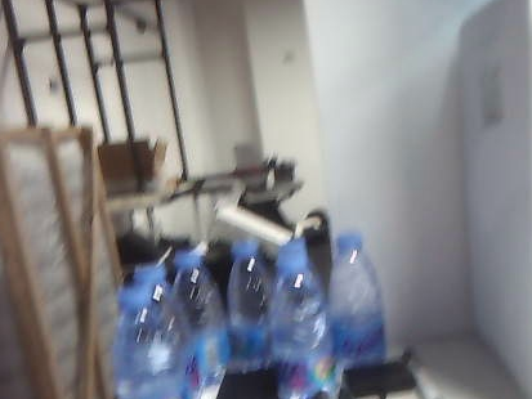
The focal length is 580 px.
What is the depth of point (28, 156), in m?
2.109
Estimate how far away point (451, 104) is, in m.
0.729
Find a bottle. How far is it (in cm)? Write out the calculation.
Pixel: (358, 321)
Edge pixels: (349, 232), (361, 366)
Size in pixels = √((361 − 349)² + (366 − 232)²) = 135 px
True size ≈ 16.5 cm
Distance from the camera = focal length × true size / size in pixels = 580 × 16.5 / 135 = 70.9 cm
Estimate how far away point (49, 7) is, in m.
3.899
